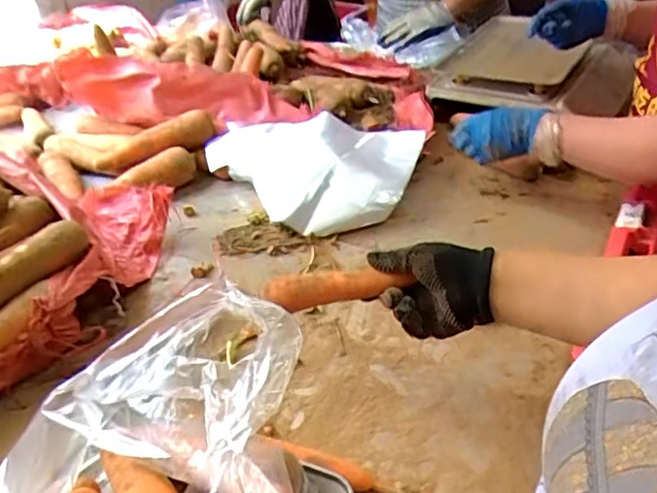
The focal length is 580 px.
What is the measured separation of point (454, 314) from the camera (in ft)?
1.750

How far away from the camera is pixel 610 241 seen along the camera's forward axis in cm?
79.2

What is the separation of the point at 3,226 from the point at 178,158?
0.347 metres

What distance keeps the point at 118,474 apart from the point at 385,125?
0.893 m

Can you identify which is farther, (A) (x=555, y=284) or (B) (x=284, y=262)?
(B) (x=284, y=262)

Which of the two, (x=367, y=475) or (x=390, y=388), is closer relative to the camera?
(x=367, y=475)

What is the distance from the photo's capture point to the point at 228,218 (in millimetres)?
980

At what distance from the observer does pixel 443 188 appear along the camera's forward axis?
984mm

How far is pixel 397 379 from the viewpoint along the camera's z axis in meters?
0.660

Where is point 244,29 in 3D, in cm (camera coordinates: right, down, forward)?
(-21.6, -55.9, 150.4)

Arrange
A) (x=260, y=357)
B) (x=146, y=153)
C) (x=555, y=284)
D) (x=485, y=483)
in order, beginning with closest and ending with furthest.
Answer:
(x=260, y=357) → (x=555, y=284) → (x=485, y=483) → (x=146, y=153)

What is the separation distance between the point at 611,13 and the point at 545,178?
0.318 meters

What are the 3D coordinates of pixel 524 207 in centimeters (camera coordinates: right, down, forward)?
(30.8, -6.2, 92.0)

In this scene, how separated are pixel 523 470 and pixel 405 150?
57.7 centimetres

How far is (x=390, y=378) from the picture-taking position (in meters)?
0.663

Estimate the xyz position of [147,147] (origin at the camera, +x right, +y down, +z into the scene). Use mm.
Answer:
(-338, -184, 1091)

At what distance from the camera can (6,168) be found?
0.880 m

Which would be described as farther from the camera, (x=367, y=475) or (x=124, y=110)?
(x=124, y=110)

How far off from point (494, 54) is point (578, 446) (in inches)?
42.35

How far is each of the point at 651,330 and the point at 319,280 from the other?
1.155 feet

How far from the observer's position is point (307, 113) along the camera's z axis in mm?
1173

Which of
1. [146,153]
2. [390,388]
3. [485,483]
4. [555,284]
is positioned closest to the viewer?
[555,284]

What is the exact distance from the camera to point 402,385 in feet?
2.142
